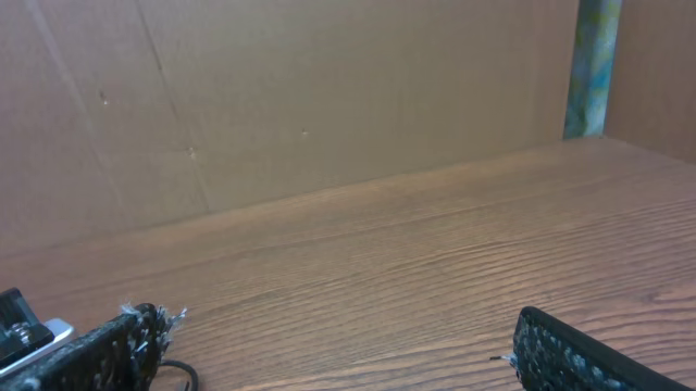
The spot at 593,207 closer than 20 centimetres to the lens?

Nope

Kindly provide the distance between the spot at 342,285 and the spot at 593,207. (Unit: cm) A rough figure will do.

33 centimetres

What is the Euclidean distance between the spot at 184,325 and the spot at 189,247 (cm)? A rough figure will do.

18 centimetres

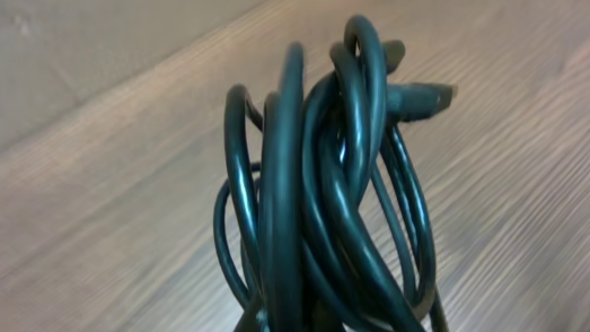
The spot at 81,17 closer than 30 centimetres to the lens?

Nope

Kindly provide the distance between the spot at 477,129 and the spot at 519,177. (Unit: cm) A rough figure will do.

7 centimetres

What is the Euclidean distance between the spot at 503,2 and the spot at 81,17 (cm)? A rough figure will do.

55 centimetres

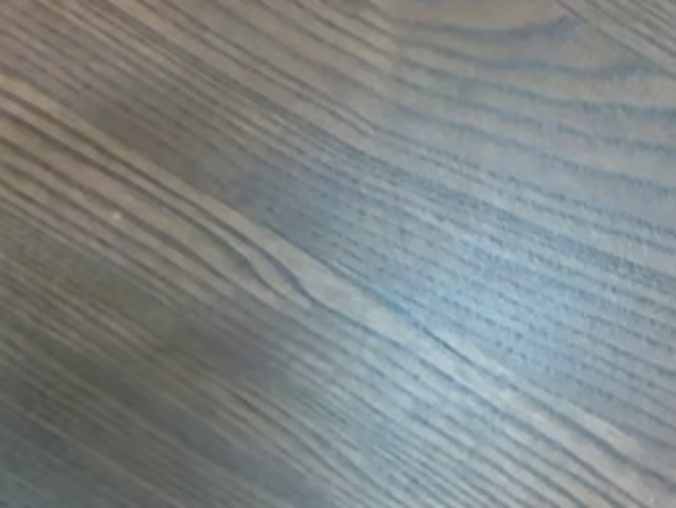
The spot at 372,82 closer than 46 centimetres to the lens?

Yep

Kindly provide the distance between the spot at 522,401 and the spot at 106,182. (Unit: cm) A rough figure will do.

17 centimetres

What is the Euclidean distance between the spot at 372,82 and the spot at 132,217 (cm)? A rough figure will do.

10 centimetres

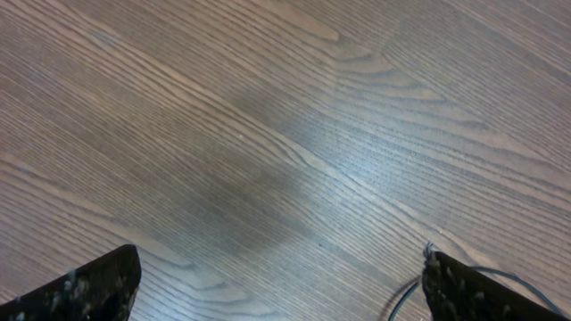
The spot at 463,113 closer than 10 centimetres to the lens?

Nope

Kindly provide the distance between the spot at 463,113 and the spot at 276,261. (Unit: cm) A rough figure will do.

25 centimetres

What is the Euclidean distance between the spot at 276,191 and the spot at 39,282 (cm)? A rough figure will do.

26 centimetres

